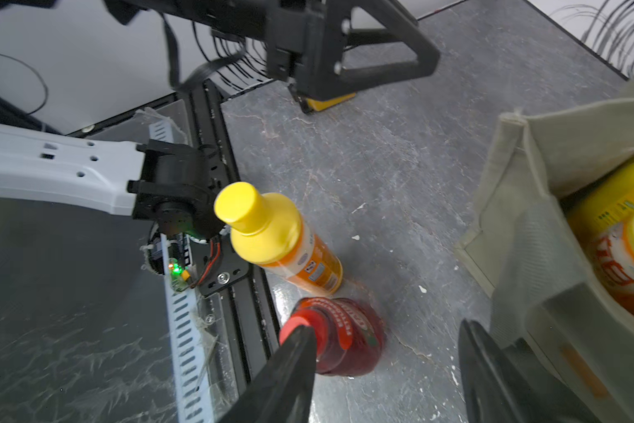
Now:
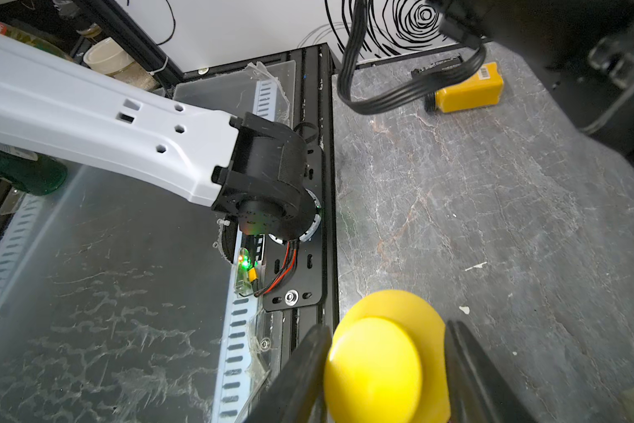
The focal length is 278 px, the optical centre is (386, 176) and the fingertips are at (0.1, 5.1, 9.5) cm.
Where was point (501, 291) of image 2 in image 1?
[377, 217]
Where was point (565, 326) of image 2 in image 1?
[419, 223]
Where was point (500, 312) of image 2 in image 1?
[378, 230]
